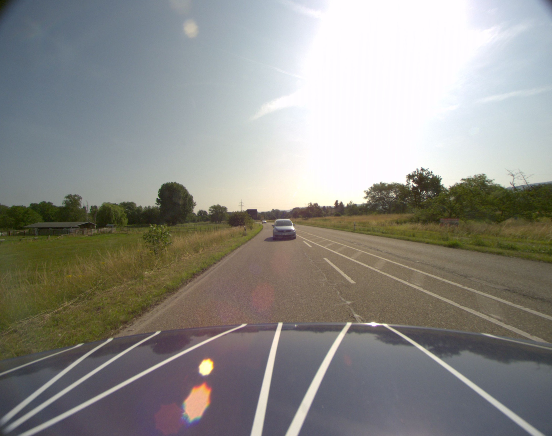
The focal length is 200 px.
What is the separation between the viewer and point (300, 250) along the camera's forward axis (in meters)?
10.4

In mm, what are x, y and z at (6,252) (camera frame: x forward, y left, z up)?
(26111, 33549, -4394)

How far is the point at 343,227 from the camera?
27112 millimetres

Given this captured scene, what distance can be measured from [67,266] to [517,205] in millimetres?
42030

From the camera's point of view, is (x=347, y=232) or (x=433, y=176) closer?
(x=347, y=232)

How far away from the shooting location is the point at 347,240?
1421 cm

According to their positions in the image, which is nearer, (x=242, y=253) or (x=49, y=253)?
(x=242, y=253)

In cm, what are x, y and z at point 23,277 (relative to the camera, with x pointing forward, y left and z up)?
(1312, 1587, -379)

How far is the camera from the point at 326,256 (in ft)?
28.3

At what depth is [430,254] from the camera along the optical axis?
814cm

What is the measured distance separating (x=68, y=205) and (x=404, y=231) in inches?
4198

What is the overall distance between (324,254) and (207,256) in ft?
18.4

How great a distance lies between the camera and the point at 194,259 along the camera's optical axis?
9452mm

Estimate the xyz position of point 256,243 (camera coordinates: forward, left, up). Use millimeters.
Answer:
(14615, 1388, -1854)

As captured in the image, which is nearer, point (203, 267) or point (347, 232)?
point (203, 267)

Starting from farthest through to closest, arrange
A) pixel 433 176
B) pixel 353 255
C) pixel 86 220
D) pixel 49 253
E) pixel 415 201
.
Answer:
pixel 86 220 > pixel 433 176 > pixel 415 201 > pixel 49 253 > pixel 353 255

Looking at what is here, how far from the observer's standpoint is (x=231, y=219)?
36.2 m

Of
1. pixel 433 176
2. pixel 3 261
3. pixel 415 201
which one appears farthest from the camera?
pixel 433 176

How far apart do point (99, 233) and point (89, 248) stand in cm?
4224

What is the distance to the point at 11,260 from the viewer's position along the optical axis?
805 inches

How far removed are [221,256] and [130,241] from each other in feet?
116

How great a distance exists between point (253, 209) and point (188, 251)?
55.1 m

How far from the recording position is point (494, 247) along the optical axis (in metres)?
8.93
